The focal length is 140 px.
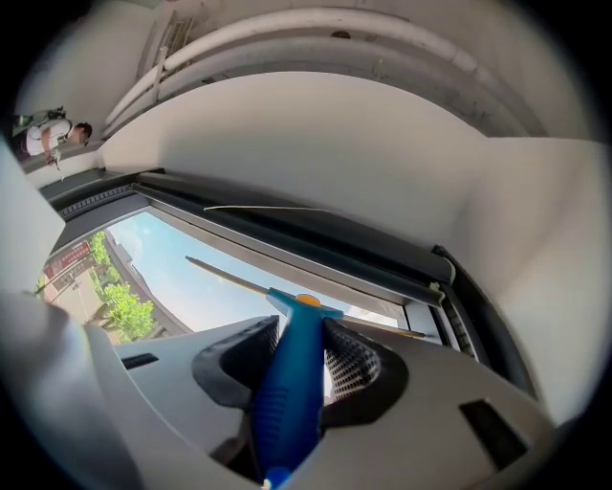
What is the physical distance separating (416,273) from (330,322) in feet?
0.516

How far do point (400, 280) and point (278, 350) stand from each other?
0.528ft

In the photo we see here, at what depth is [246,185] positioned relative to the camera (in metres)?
0.306

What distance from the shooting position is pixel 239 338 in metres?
0.060

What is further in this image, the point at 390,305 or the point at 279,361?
the point at 390,305

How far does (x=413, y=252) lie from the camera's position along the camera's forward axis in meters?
0.181

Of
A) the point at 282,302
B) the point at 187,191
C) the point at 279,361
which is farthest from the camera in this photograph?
the point at 187,191

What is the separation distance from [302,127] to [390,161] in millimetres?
169

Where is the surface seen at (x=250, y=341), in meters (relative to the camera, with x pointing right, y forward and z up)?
(-0.028, 0.063, -0.048)

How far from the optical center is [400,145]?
0.188 meters

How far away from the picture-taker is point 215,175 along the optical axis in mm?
316

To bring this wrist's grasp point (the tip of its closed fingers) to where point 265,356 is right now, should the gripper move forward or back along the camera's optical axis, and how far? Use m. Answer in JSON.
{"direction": "back", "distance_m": 0.031}

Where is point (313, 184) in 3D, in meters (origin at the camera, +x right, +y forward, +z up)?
(0.018, 0.265, 0.122)

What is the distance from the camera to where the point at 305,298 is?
0.122m

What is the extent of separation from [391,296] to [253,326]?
0.232 m

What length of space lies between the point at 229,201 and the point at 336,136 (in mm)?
215

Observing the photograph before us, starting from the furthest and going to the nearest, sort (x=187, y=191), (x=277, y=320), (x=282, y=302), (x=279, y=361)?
(x=187, y=191), (x=282, y=302), (x=277, y=320), (x=279, y=361)

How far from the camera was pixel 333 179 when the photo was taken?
0.822 feet

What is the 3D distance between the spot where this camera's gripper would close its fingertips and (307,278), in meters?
0.167

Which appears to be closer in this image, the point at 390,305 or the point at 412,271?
the point at 412,271

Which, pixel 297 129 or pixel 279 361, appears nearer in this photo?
pixel 279 361

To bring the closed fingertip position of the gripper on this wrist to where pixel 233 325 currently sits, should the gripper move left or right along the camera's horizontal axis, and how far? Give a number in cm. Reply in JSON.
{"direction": "left", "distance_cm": 3.3}

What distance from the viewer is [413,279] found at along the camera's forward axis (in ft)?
0.544

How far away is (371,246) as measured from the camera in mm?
181

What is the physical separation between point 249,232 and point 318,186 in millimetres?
163

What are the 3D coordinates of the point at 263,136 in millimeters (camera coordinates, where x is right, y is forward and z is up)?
(-83, 244, 225)

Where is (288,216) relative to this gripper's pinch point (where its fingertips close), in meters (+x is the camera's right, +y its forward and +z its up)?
(-0.015, 0.087, 0.095)
